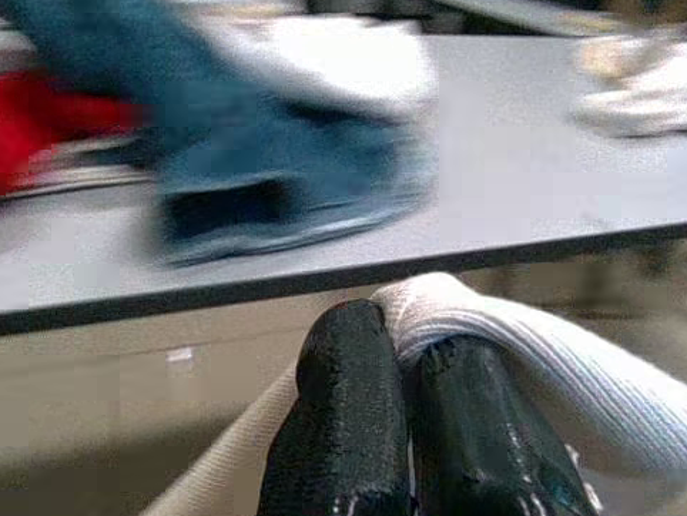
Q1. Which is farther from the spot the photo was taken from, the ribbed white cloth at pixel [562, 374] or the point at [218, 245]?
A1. the point at [218, 245]

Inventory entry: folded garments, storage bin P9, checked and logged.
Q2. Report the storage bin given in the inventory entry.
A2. The storage bin given is P9.

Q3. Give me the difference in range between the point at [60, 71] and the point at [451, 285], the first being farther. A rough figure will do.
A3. 27 cm

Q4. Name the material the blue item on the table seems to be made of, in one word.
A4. Denim

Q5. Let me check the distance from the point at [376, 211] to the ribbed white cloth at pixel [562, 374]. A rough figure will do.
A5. 31 cm

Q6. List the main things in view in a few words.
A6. Table, blue garment, red and white cloths, gripper fingers

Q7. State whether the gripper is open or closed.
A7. The gripper looks nearly closed, with its fingers pinching some fabric.

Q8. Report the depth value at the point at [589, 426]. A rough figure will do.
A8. 8 cm

